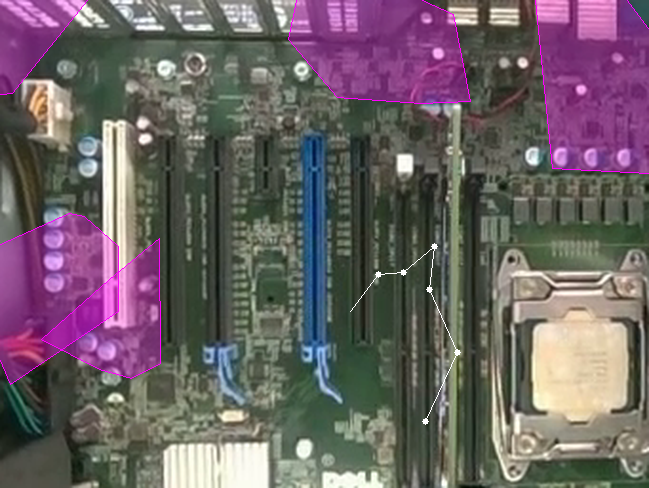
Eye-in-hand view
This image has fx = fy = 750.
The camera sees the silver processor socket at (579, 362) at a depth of 319 mm.
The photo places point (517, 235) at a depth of 329 mm.
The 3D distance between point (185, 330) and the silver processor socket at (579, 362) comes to 174 mm.
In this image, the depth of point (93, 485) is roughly 334 mm.
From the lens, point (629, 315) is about 320 mm away.
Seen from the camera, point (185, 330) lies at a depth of 335 mm.
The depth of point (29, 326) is 312 mm.
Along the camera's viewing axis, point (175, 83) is 339 mm out.
